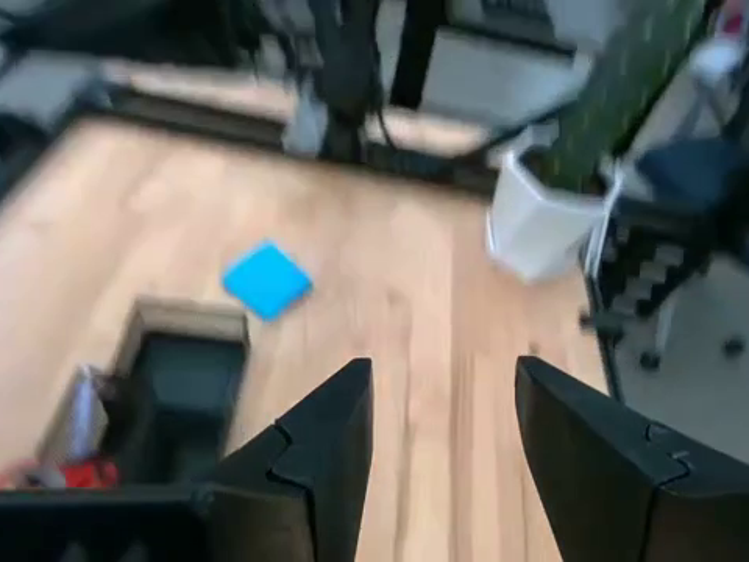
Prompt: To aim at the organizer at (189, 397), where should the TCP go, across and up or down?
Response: The move is 20.3 centimeters to the left and 20.4 centimeters down.

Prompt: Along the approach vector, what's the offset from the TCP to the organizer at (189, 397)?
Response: Looks like 31.2 centimeters.

